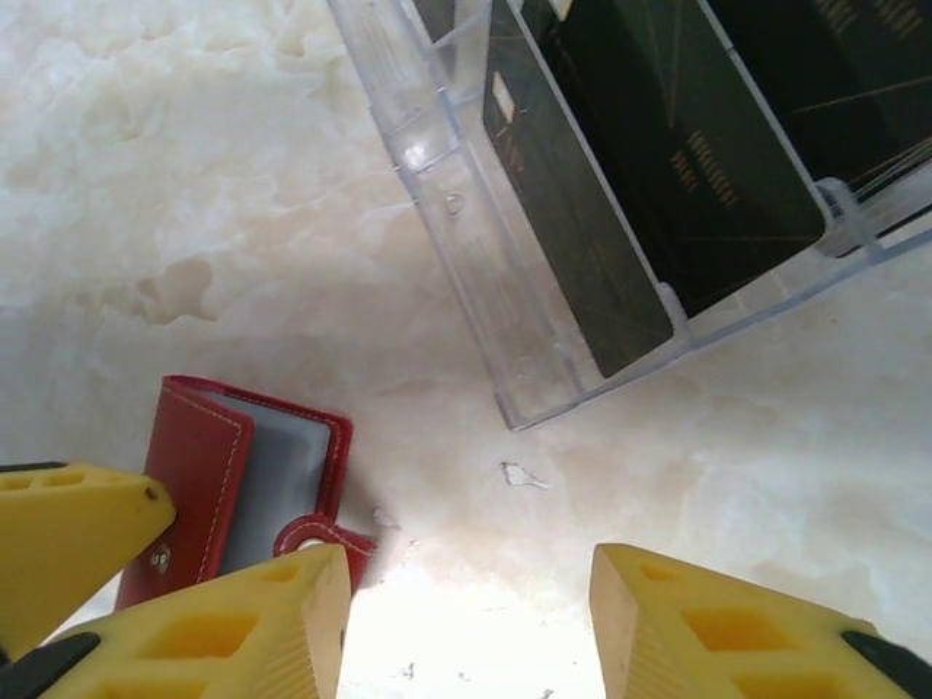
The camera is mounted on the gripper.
How far must the jaws travel forward to reach the level of the black credit cards seen at x=685, y=160 in cm? No need to be exact. Number only.
=> 4
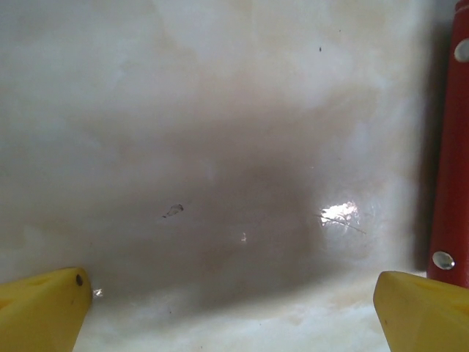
How far must the jaws travel forward to reach the level of the card holder seen at x=448, y=147 in cm? No need to be exact. Number only.
=> 3
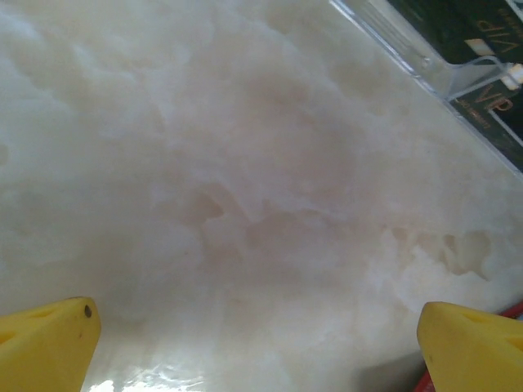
How far must the jaws travel forward to reach the level of the small black rectangular cards seen at x=482, y=24 in cm? No need to be exact. Number only.
=> 8
